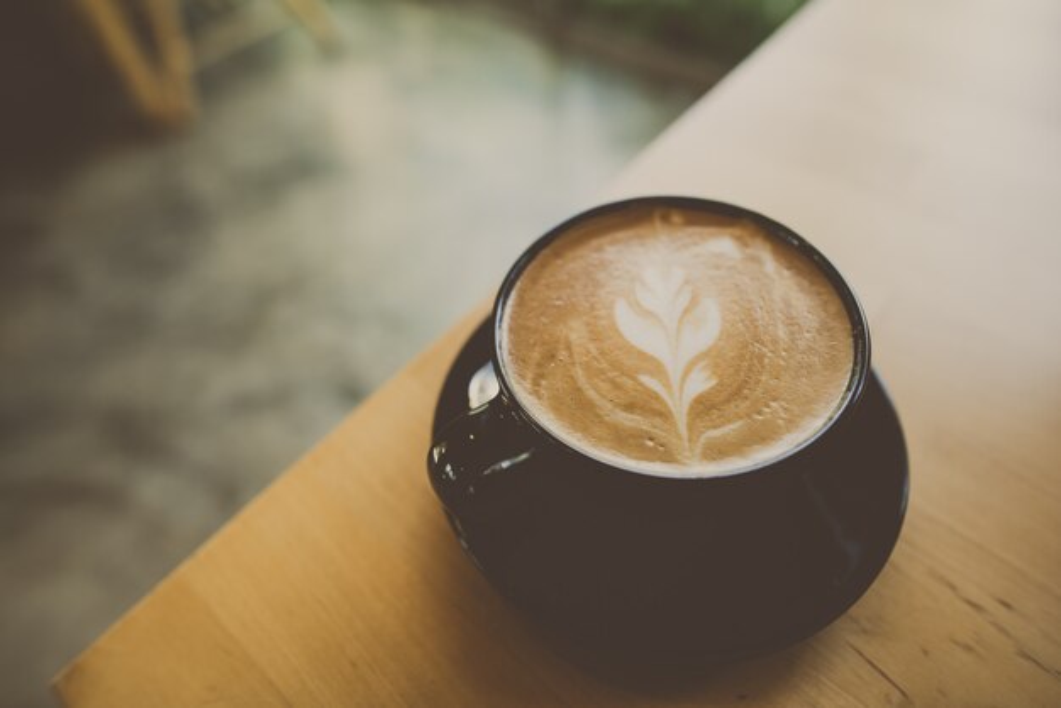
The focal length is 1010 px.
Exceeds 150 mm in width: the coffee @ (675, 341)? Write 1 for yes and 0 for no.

0

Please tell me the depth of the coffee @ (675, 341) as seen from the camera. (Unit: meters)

It's 0.28 m away.

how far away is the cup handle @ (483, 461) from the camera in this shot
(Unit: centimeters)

The cup handle @ (483, 461) sits about 26 cm away.

